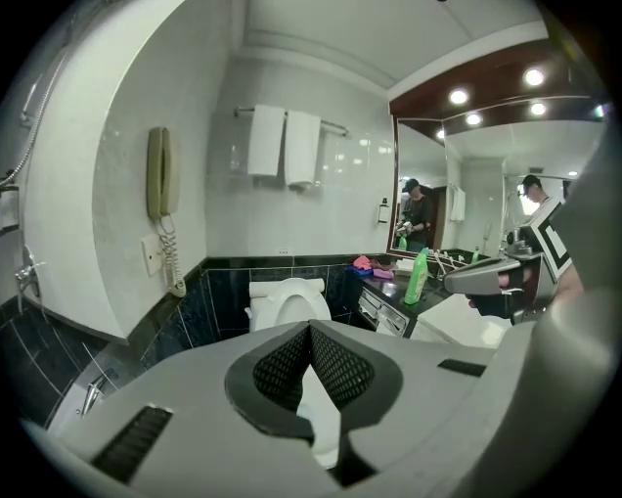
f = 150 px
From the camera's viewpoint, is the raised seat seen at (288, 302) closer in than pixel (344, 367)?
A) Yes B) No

B)

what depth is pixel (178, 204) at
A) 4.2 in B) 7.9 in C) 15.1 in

C)

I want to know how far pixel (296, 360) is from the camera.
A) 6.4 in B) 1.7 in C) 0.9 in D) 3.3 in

D)

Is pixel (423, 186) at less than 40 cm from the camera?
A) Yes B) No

B)

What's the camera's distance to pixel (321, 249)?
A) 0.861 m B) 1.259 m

A)

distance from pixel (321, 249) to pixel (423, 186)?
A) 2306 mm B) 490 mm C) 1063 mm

C)

